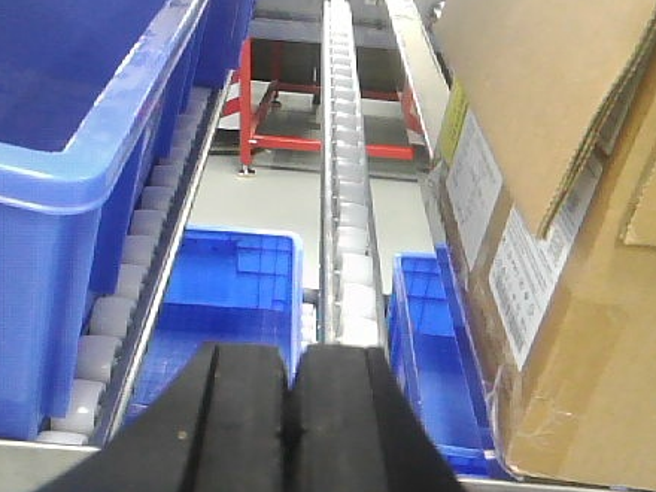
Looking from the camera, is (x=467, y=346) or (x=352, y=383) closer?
(x=352, y=383)

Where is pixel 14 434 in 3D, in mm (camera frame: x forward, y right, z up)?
(327, -143, -86)

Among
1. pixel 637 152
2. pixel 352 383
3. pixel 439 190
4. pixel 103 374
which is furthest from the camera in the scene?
pixel 439 190

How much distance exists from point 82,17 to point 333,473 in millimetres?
651

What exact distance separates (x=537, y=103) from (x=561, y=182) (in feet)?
0.166

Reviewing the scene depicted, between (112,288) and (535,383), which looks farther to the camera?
(112,288)

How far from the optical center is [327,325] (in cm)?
43.9

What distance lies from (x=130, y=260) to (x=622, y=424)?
0.303 metres

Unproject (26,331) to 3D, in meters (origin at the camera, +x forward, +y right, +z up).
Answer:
(0.294, -0.123, -0.035)

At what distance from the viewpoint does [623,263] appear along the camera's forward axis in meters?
0.286

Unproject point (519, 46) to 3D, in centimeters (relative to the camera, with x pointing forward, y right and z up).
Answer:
(35.9, 9.1, 9.5)

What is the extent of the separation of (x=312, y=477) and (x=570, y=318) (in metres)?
0.240

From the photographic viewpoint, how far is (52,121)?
609 millimetres

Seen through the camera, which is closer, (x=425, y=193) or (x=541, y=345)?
(x=541, y=345)

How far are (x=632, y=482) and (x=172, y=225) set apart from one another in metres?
0.330

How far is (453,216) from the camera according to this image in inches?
19.98

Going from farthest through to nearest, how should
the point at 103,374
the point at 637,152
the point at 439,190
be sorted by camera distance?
the point at 439,190
the point at 103,374
the point at 637,152

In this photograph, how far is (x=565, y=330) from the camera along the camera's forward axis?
0.305 metres

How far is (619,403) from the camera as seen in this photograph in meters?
0.324

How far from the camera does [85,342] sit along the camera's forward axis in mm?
395

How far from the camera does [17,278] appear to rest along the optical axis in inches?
10.91

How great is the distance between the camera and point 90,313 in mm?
405

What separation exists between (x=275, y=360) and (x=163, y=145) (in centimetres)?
48.4
